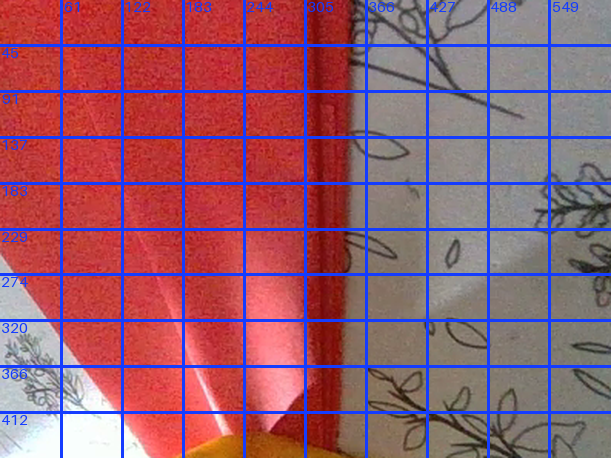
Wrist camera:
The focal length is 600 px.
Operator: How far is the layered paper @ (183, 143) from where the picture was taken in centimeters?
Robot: 7.8
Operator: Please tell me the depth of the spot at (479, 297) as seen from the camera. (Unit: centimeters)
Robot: 6.9
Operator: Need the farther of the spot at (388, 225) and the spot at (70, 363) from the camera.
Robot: spot at (70, 363)
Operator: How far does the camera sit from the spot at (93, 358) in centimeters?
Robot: 10.4
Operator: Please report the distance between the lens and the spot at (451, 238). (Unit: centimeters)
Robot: 6.8
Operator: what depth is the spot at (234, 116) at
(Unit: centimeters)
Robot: 7.4
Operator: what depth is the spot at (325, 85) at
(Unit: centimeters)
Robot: 6.9
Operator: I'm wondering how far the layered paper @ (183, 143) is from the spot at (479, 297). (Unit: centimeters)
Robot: 4.1
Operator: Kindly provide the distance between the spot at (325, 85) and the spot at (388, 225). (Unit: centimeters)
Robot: 1.8
